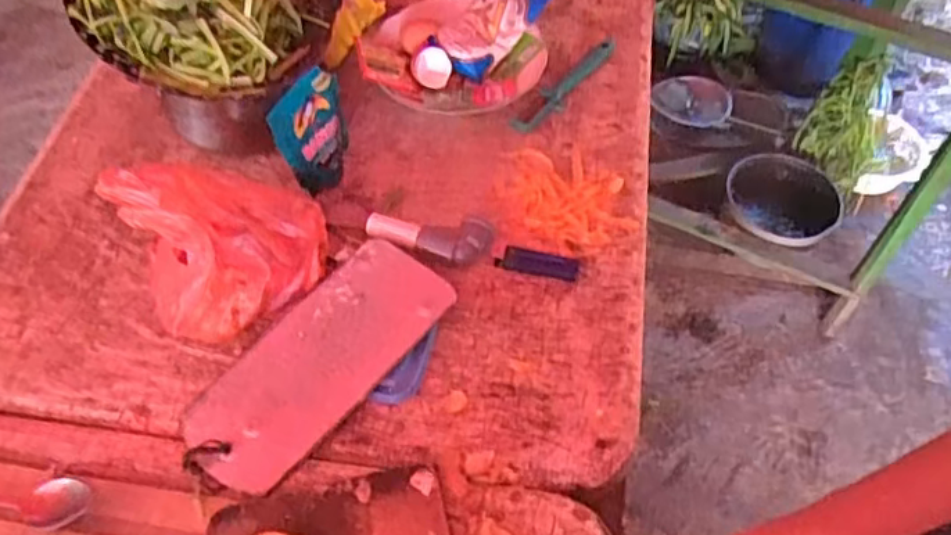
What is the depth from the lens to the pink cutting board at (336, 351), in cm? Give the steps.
Edge pixels: (204, 473), (420, 262)
Real span across the view: about 24.7 cm
Apparent span = sqrt((420 - 204)^2 + (473 - 262)^2) = 302 px
Focal length: about 780 px
Distance = focal length * real span / apparent span = 780 * 24.7 / 302 = 63.8 cm
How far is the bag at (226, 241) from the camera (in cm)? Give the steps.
Edge pixels: (118, 217), (324, 217)
Real span across the view: about 17.0 cm
Apparent span = 324 - 118 = 206 px
Distance = focal length * real span / apparent span = 780 * 17.0 / 206 = 64.4 cm
